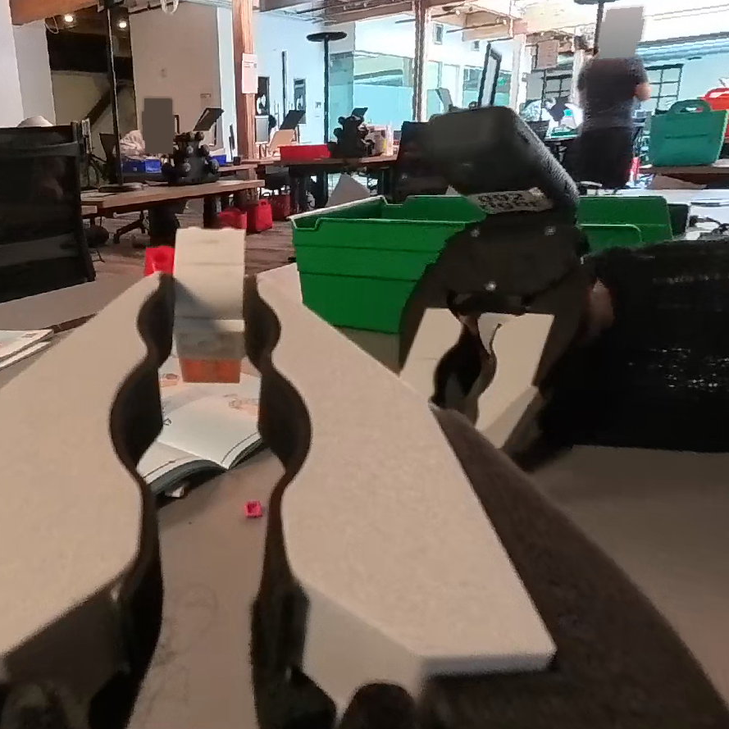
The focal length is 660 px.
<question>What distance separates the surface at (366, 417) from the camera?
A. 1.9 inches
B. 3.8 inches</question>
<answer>B. 3.8 inches</answer>
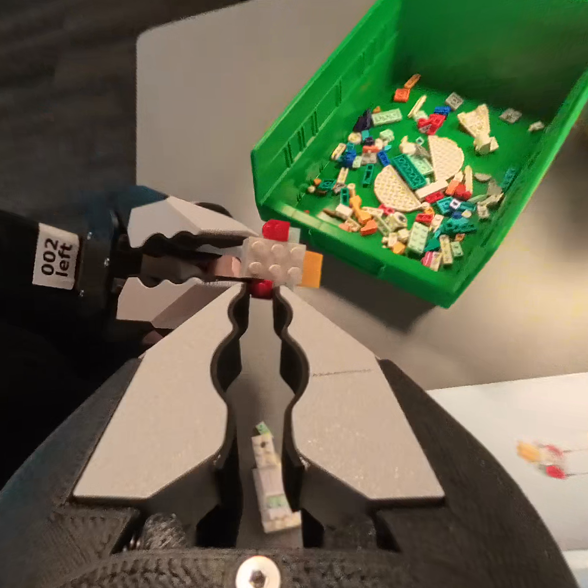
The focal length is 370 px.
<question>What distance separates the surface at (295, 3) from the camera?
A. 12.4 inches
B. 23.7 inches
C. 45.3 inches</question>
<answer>B. 23.7 inches</answer>
